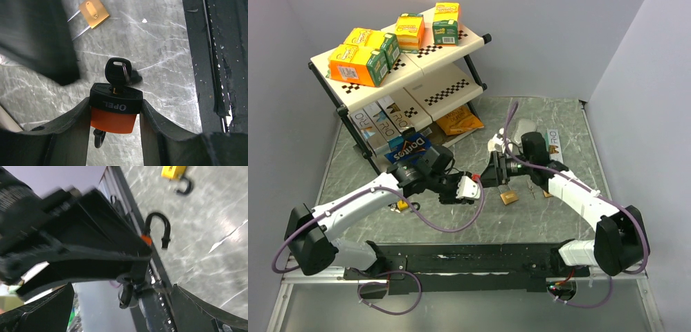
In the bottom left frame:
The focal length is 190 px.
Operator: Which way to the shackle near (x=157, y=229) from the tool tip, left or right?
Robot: Right
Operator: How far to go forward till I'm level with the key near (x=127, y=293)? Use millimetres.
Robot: 9 millimetres
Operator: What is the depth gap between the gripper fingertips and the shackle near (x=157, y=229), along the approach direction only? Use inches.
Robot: 10.1 inches
